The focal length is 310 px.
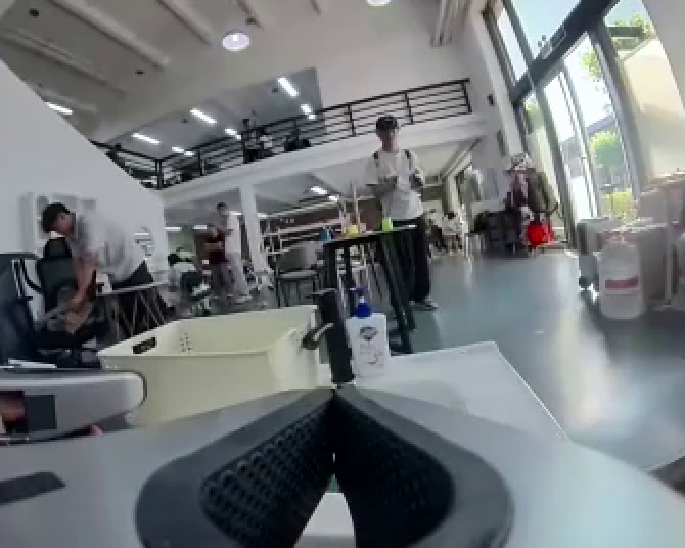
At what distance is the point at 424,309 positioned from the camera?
2.718 m

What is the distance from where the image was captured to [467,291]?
9.861 ft

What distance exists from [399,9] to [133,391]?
26.081 ft

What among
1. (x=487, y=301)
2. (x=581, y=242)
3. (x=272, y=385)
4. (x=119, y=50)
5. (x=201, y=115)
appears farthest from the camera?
(x=201, y=115)

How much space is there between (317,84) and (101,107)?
20.236ft

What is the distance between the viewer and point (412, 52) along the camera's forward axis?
5605 mm

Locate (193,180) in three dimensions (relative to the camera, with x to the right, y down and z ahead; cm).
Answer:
(-344.9, -209.5, 649.6)

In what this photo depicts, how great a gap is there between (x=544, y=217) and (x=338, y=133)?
4395 millimetres

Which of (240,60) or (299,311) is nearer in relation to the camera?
(299,311)

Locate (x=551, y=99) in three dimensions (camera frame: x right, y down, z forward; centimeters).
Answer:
(289.8, -233.4, 339.0)

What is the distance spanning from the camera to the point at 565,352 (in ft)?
4.480

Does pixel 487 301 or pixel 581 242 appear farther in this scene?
pixel 487 301

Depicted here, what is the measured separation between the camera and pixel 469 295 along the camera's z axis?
2.855 metres

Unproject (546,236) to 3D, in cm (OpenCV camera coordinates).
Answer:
(282.7, -47.2, 382.2)

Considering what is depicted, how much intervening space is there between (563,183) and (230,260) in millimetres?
5135

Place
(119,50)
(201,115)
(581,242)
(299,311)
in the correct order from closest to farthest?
(299,311), (581,242), (119,50), (201,115)

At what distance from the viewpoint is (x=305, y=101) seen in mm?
6833

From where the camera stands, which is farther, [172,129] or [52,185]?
[172,129]

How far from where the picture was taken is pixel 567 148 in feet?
11.065

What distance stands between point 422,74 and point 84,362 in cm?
717.8

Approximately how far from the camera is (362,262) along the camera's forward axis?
12.126 feet

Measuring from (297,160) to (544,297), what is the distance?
17.377 ft

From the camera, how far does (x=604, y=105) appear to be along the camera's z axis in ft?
7.877
